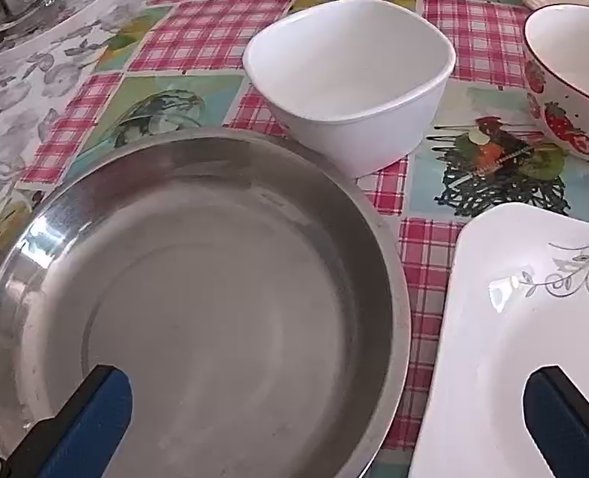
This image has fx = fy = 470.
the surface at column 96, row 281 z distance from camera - 0.256 m
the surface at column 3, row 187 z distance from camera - 0.322 m
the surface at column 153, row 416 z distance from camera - 0.209 m
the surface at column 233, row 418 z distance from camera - 0.203 m
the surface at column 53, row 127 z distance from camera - 0.350 m
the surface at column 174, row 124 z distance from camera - 0.320 m
